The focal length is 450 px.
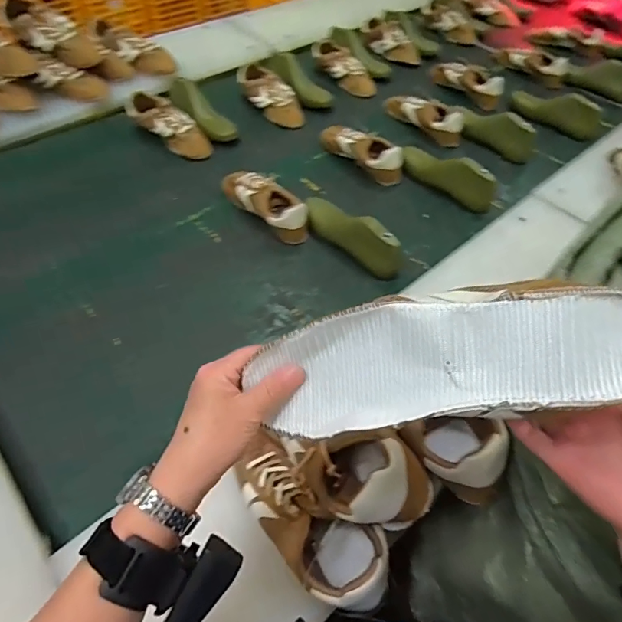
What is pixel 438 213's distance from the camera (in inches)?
37.02

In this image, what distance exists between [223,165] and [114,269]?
374 millimetres

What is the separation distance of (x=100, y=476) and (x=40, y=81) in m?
0.93

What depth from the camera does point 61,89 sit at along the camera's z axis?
103.9cm

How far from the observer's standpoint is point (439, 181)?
0.95 meters

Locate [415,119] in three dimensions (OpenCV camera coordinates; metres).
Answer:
(0.258, -0.472, 1.105)

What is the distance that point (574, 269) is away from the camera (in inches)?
18.98

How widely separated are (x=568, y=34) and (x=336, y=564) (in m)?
1.69

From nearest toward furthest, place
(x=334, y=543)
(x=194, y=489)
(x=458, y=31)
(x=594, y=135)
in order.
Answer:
(x=194, y=489) → (x=334, y=543) → (x=594, y=135) → (x=458, y=31)

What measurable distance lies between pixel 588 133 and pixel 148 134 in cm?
109.4

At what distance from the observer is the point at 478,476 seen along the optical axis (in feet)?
1.40

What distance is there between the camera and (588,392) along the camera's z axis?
252mm

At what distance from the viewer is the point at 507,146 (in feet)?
3.46

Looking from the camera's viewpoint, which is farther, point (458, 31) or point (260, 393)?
point (458, 31)

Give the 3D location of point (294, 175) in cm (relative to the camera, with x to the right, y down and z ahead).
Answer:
(-3.7, -30.5, 100.1)

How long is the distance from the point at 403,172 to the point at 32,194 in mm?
770

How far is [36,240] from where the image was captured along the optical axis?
0.81m

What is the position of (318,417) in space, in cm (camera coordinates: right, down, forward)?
(0.5, 7.5, 31.7)

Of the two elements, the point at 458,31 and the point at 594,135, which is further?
the point at 458,31

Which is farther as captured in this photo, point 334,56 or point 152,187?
point 334,56

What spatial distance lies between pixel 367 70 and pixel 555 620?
1260mm

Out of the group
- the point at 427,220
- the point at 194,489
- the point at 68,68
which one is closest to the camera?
the point at 194,489

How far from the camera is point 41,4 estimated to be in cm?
101.1
